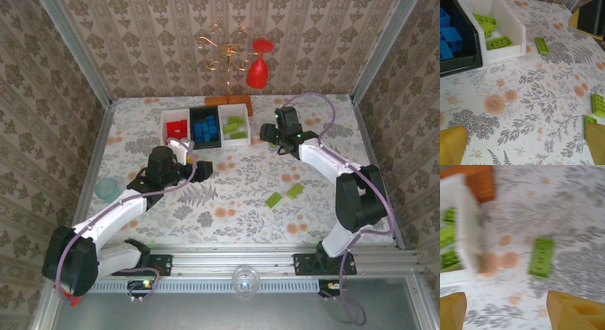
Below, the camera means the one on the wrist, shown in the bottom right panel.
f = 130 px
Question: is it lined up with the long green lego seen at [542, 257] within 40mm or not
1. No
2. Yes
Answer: 1. No

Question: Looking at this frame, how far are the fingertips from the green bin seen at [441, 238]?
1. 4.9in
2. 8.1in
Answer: 2. 8.1in

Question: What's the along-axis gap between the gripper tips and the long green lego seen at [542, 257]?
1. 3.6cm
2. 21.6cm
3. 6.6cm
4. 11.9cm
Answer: 4. 11.9cm

